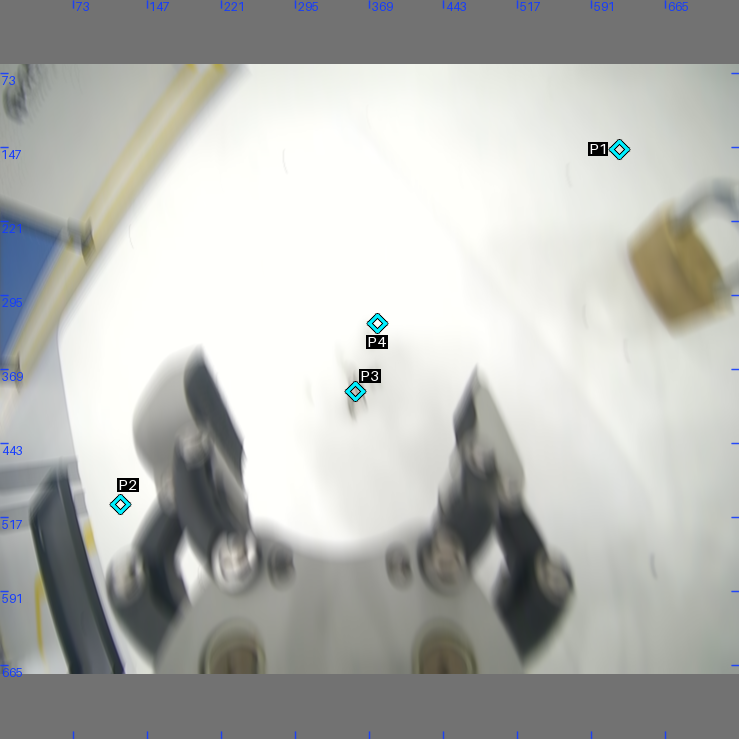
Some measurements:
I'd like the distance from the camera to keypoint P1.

approximately 128 millimetres

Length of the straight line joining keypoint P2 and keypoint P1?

approximately 486 millimetres

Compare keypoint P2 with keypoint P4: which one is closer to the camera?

keypoint P4

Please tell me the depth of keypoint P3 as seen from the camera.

approximately 172 millimetres

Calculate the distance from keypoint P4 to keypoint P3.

approximately 45 millimetres

